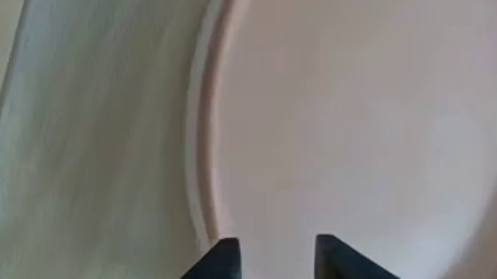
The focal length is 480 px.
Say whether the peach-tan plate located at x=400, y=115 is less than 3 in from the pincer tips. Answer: No
